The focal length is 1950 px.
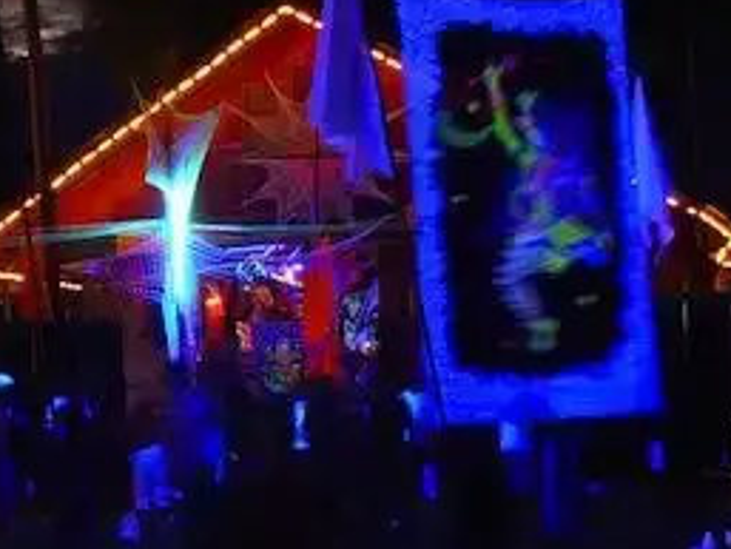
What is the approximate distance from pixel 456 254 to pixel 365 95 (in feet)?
11.0

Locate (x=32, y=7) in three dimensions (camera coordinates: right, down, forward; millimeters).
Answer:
(-3846, -3101, 22380)

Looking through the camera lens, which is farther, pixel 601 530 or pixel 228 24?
pixel 228 24

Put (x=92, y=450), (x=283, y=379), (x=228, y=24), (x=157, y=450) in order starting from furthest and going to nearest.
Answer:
(x=228, y=24)
(x=283, y=379)
(x=157, y=450)
(x=92, y=450)

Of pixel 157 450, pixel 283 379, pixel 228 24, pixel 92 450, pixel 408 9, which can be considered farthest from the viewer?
pixel 228 24

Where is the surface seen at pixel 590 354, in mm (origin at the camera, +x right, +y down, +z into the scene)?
(1355, 484, 12000)

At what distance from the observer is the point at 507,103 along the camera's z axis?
1209cm

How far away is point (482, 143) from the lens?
39.0ft

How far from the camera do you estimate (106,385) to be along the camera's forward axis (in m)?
19.0

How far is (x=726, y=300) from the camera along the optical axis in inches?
843

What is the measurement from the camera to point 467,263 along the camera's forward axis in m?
11.8

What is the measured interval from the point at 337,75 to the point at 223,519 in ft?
20.9

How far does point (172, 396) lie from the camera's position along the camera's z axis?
56.8ft

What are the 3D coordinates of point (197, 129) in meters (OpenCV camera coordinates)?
(-1.90, -1.65, 22.07)

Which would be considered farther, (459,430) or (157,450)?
(157,450)

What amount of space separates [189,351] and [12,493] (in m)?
5.06

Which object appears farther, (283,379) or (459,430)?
(283,379)

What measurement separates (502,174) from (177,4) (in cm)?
2497

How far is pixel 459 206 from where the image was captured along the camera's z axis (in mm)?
11851

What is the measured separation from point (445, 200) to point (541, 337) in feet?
3.29

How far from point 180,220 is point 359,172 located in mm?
6813

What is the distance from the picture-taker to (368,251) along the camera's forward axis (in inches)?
1052

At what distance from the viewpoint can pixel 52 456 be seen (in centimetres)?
1459
